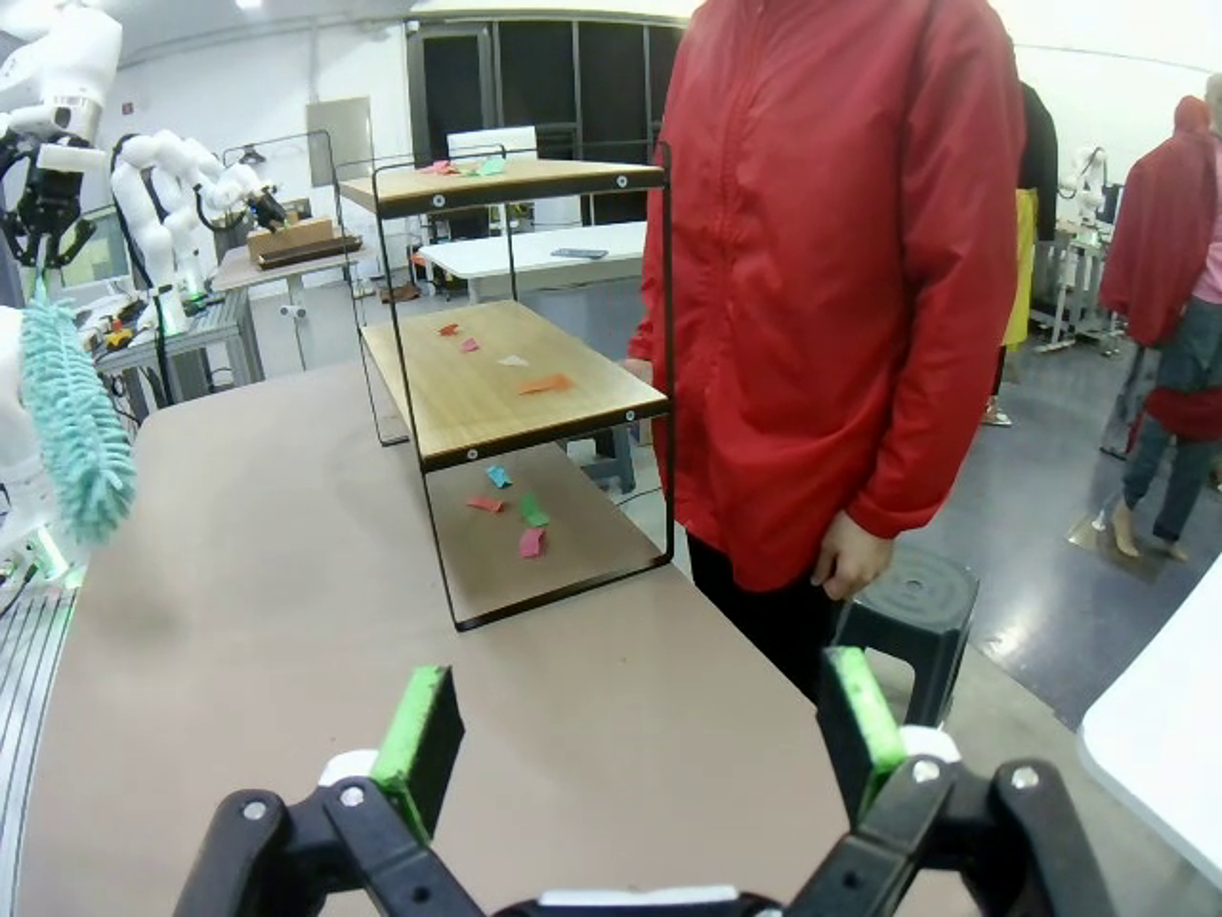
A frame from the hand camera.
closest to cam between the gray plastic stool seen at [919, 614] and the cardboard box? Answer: the gray plastic stool
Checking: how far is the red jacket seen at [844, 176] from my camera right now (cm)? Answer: approx. 48.9 centimeters
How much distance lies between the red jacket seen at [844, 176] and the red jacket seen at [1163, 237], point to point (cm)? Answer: approx. 164.7 centimeters
